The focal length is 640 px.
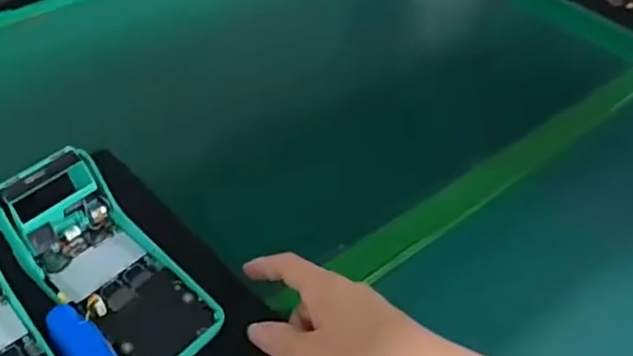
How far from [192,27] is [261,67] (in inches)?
4.77

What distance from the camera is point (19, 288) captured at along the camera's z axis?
40.6 cm

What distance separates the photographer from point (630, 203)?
821 millimetres

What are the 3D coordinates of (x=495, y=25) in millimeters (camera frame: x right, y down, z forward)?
(228, -201, 881)

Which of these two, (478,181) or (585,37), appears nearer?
(478,181)

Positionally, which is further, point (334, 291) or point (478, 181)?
point (478, 181)

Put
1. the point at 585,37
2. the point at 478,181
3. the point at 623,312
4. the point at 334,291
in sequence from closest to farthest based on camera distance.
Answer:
the point at 334,291 → the point at 478,181 → the point at 585,37 → the point at 623,312

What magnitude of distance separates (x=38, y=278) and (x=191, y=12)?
57.3cm

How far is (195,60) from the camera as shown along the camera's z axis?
92.0cm

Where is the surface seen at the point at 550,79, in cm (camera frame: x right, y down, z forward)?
(28.0, -12.2, 84.1)

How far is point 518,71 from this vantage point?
0.875 meters

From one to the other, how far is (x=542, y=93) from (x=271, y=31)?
13.90 inches

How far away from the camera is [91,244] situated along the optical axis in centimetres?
45.3

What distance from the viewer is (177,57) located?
36.52 inches

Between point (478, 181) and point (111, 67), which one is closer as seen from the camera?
point (478, 181)

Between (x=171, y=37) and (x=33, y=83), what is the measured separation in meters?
0.229

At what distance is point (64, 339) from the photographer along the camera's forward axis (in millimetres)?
379

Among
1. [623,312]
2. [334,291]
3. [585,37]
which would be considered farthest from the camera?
[623,312]

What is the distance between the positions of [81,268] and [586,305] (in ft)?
2.414

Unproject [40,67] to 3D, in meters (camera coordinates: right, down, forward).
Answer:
(-0.421, -0.168, 0.922)

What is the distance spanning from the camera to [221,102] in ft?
2.992

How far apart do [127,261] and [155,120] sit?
0.535m

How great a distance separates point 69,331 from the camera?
38.0 centimetres
